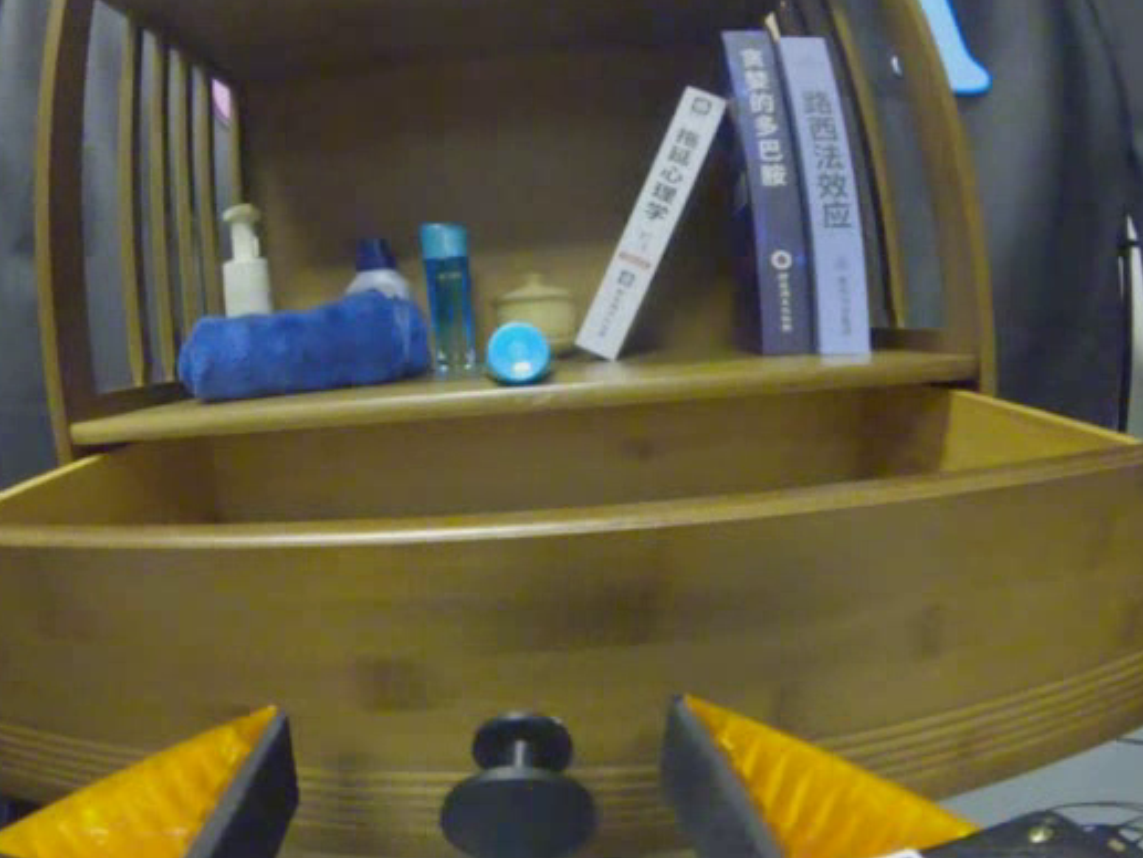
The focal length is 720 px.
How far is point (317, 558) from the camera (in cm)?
16.3
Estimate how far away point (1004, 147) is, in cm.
68.1
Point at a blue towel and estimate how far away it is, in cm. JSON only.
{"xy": [359, 341], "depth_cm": 48.2}
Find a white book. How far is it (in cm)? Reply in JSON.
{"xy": [693, 131], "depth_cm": 49.0}
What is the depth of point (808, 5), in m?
0.439
